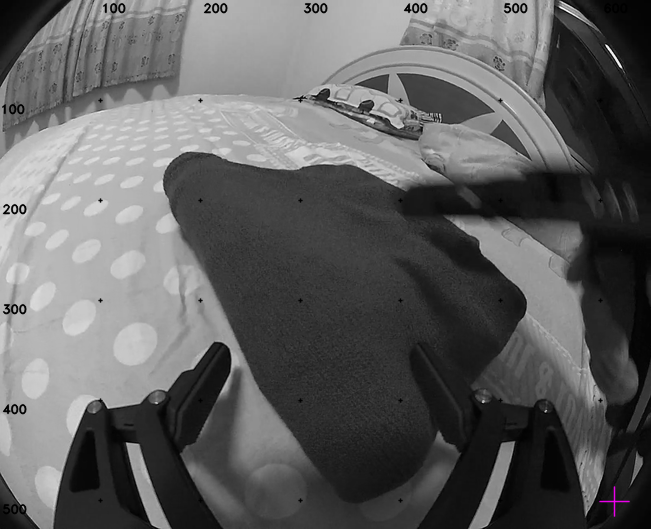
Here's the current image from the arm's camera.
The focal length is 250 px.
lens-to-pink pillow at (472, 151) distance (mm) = 483
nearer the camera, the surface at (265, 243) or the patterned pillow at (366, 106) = surface at (265, 243)
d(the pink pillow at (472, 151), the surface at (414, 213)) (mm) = 584
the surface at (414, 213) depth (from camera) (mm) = 114
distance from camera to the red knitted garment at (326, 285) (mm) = 126
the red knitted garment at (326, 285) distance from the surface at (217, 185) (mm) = 122
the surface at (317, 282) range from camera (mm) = 127
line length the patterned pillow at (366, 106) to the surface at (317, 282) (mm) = 976
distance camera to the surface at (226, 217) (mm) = 152
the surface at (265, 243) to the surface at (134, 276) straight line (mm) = 105
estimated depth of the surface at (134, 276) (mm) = 145
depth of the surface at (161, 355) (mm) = 117
